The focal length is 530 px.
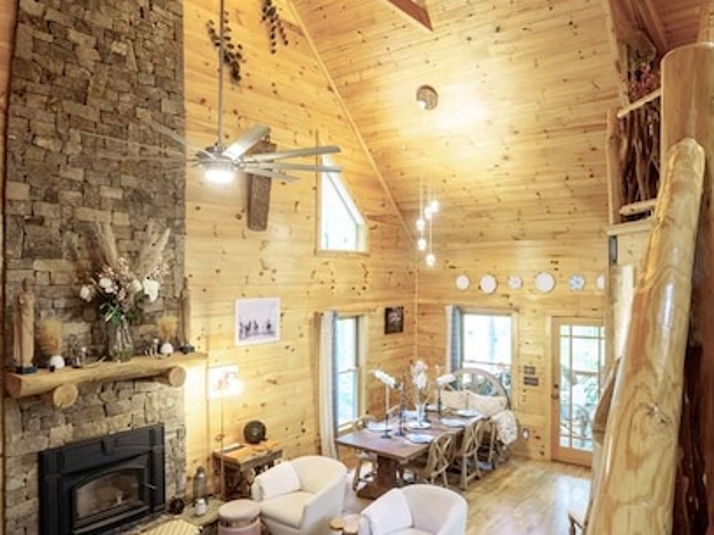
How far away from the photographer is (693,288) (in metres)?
1.25

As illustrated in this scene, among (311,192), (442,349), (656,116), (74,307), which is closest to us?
(656,116)

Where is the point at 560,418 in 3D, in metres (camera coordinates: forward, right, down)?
(7.57, 2.94, 2.17)

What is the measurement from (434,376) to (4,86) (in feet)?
21.9

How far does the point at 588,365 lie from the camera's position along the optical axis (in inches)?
290

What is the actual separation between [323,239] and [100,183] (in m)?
3.05

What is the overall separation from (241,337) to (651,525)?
225 inches

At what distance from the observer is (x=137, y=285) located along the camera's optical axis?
190 inches

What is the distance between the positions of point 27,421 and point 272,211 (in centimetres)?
324

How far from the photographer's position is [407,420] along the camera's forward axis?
6975 millimetres

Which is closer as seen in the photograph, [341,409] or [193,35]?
[193,35]

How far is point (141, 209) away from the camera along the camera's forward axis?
17.0 feet

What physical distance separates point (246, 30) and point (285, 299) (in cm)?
316

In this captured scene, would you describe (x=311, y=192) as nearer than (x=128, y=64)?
No

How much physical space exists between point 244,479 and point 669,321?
5.62m

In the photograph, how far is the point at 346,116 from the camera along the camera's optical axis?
731 centimetres

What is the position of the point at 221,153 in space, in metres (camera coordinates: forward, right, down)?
(3.47, -0.87, -0.74)

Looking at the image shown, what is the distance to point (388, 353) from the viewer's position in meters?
8.31

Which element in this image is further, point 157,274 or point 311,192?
point 311,192

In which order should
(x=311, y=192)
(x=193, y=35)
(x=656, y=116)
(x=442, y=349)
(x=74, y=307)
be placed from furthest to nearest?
(x=442, y=349)
(x=311, y=192)
(x=193, y=35)
(x=74, y=307)
(x=656, y=116)

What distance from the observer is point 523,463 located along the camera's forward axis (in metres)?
7.54

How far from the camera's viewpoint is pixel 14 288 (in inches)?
170

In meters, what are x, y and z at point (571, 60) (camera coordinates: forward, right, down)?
(5.30, 2.20, -2.12)
